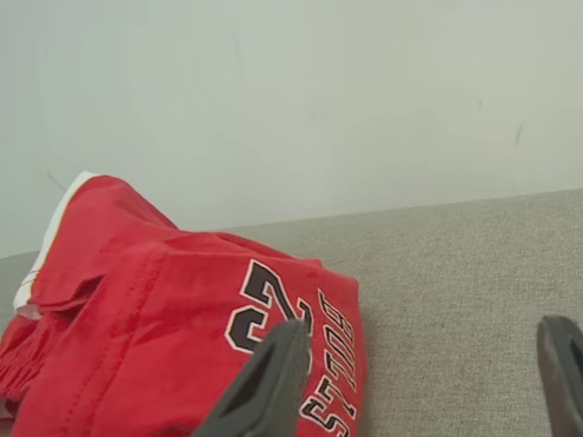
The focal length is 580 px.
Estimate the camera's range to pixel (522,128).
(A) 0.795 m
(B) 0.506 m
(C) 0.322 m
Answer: B
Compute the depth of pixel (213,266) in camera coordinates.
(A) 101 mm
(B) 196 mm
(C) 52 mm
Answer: B
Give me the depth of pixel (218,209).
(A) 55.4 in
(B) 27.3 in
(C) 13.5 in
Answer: B
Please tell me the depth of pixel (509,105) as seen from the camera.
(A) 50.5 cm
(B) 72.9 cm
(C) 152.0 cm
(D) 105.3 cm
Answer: A
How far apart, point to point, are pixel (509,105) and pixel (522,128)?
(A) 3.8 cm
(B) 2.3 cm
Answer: B
